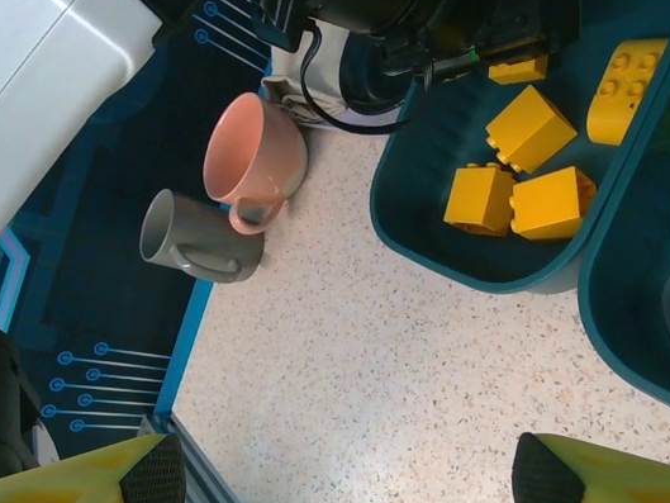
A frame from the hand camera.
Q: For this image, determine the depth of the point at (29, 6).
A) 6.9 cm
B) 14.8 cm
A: B
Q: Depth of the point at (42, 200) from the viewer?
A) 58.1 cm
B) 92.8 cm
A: A
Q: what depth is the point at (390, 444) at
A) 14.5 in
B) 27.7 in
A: A
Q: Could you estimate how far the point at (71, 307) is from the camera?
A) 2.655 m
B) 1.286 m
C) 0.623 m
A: C
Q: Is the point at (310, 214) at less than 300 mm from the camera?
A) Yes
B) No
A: B
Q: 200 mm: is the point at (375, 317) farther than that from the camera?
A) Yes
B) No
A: A
